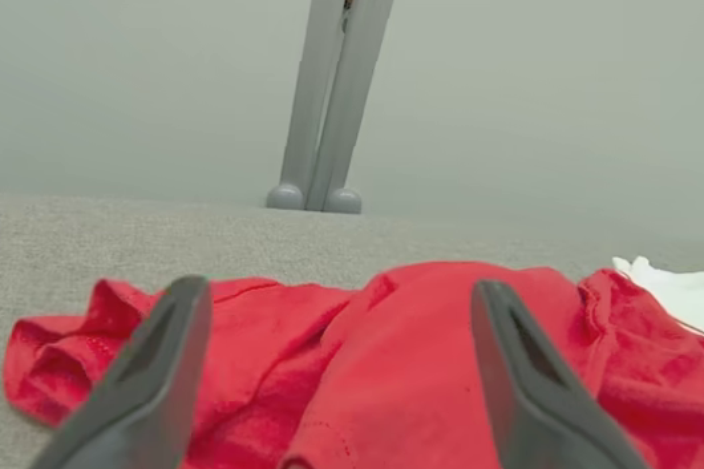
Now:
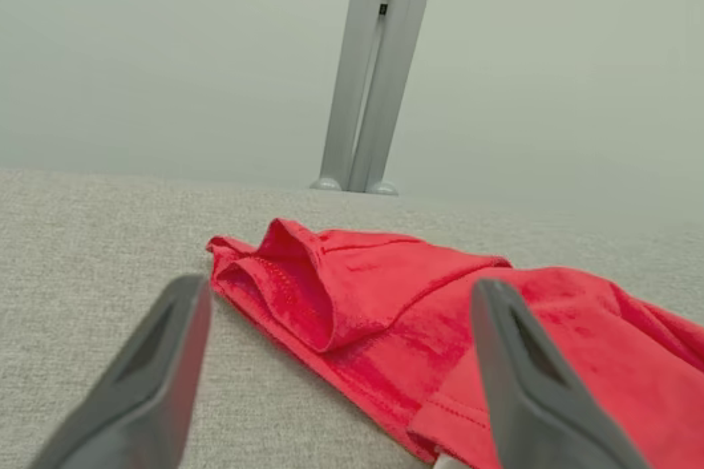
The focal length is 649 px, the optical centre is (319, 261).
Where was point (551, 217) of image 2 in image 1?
[526, 240]
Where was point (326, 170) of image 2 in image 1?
[285, 176]
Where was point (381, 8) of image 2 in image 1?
[344, 10]
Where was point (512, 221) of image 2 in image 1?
[486, 246]
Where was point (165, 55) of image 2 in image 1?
[114, 56]
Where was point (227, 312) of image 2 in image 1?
hidden
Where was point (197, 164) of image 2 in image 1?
[150, 171]
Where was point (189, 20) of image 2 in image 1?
[140, 20]
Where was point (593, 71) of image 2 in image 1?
[558, 77]
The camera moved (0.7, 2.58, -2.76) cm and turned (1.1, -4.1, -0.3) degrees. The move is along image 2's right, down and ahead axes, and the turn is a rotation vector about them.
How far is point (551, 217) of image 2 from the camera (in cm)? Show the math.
Same point in image 1: (526, 240)
Lens distortion: small
Corrected for the turn = (526, 240) rotated by (-1.1, 4.1, 0.3) degrees = (578, 253)
Disparity in y = 253 − 217 = 36 px
Pixels from centre = 253 − 261 = -8 px
Depth = (focal length × move down − pixels from centre × move ahead) / disparity = (649 × 2.58 − (-8) × (-2.76)) / 36 = (1674.42 − 22.08) / 36 = 1652.34 / 36 = 45.9 cm
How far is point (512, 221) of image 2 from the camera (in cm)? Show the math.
Same point in image 1: (486, 246)
Lens distortion: small
Corrected for the turn = (486, 246) rotated by (-1.1, 4.1, 0.3) degrees = (537, 259)
Disparity in y = 259 − 221 = 38 px
Pixels from centre = 259 − 261 = -2 px
Depth = (focal length × move down − pixels from centre × move ahead) / disparity = (649 × 2.58 − (-2) × (-2.76)) / 38 = (1674.42 − 5.52) / 38 = 1668.9 / 38 = 43.9 cm
